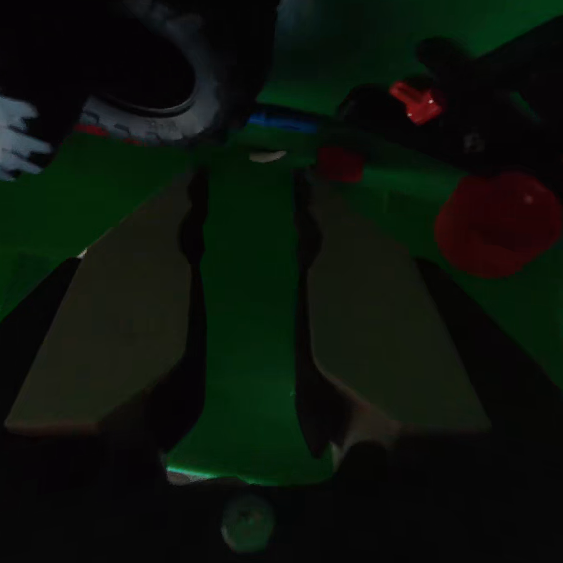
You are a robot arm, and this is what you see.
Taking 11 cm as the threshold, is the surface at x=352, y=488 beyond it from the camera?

No

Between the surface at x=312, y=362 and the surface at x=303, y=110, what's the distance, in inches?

Just about 3.3 in.

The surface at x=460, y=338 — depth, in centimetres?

Roughly 8.1 cm from the viewpoint.

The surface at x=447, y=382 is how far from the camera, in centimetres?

The surface at x=447, y=382 sits about 7.5 cm away.

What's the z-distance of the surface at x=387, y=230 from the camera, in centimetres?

Depth: 16.3 cm.

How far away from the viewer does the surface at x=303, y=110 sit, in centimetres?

12.8 cm from the camera.

